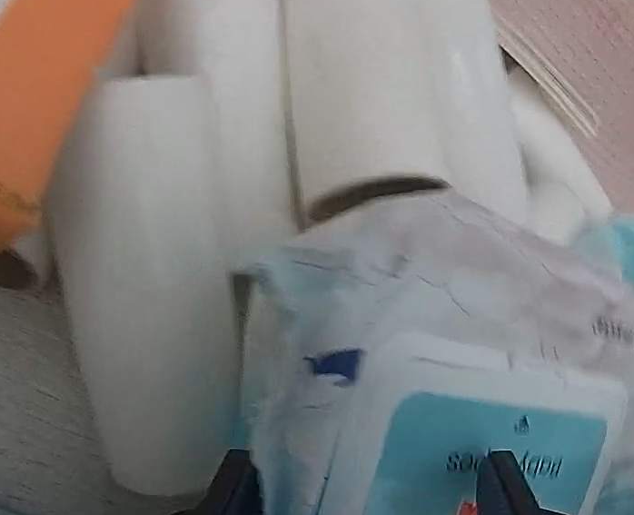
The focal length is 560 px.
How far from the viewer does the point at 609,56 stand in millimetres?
326

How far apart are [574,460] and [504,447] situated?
0.083 feet

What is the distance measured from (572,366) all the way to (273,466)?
0.070 metres

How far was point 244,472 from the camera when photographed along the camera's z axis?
3.87 inches

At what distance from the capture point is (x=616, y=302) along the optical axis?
4.92 inches

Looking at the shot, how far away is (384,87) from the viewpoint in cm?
14.2

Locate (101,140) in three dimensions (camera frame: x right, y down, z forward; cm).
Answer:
(-4.4, -2.4, 10.6)

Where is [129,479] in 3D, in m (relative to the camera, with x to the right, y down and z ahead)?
(-0.046, 0.052, 0.122)

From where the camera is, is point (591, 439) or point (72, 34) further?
point (591, 439)

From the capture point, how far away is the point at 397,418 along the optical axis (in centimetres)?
9.8

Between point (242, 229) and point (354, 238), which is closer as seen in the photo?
point (354, 238)

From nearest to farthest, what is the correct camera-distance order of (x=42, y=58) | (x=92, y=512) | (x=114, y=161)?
1. (x=42, y=58)
2. (x=114, y=161)
3. (x=92, y=512)

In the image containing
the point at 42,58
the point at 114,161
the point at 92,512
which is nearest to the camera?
the point at 42,58

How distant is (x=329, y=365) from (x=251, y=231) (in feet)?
0.187

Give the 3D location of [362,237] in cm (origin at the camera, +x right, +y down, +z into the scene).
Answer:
(0.8, -0.4, 10.2)

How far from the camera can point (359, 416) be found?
0.312ft

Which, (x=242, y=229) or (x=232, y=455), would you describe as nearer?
(x=232, y=455)

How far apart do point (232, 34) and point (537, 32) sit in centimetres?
24.9

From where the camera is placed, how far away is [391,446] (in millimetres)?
99

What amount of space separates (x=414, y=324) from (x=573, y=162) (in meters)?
0.218

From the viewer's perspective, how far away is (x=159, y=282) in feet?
0.366

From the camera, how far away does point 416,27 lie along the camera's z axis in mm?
152
